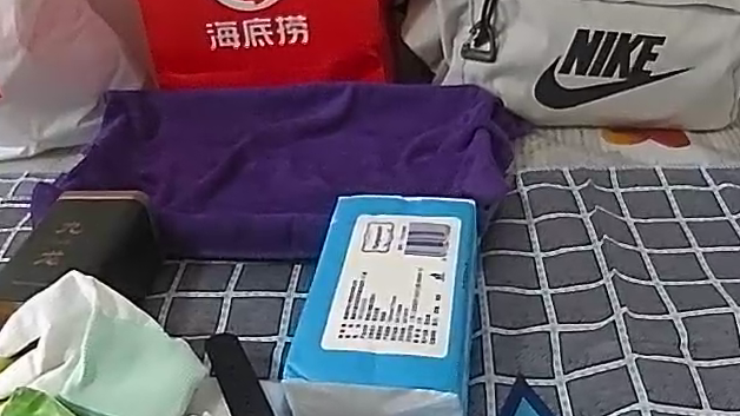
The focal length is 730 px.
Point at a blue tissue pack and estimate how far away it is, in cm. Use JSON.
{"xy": [375, 371], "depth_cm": 35.1}
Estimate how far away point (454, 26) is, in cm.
63.4
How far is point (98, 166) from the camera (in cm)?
56.9
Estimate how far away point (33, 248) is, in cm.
44.1
